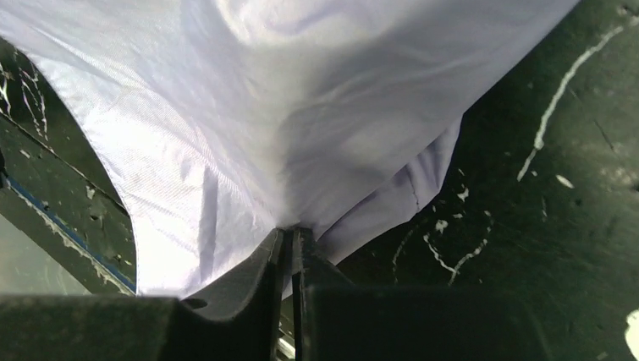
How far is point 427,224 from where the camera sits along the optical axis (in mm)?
122

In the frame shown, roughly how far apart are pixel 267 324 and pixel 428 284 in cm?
6.0

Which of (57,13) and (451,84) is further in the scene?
(57,13)

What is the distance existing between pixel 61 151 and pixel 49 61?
67 mm

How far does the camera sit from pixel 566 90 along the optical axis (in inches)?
3.56

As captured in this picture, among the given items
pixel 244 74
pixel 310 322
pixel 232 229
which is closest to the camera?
pixel 310 322

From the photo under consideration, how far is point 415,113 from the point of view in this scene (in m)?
0.106

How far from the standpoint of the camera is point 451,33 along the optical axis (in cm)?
9.2

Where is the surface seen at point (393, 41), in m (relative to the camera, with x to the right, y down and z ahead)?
(0.019, -0.036, 0.096)

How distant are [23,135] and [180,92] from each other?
0.188 meters

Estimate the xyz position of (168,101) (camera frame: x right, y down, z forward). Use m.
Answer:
(-0.064, -0.033, 0.155)

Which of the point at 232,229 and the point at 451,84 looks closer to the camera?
the point at 451,84

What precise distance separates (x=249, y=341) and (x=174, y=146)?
114mm

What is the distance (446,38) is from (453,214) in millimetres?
53

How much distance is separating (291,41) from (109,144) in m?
0.123

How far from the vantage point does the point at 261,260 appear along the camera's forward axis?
0.103 m

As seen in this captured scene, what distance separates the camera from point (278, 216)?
0.449ft

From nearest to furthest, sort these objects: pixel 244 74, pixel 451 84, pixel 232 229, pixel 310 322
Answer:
pixel 310 322 < pixel 451 84 < pixel 244 74 < pixel 232 229

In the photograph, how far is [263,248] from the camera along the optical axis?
11.8 cm

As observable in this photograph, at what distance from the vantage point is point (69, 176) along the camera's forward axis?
0.780 feet

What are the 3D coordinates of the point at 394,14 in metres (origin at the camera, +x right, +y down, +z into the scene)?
(0.019, -0.041, 0.092)

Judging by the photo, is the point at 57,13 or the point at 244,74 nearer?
the point at 244,74

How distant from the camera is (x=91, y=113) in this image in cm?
18.0
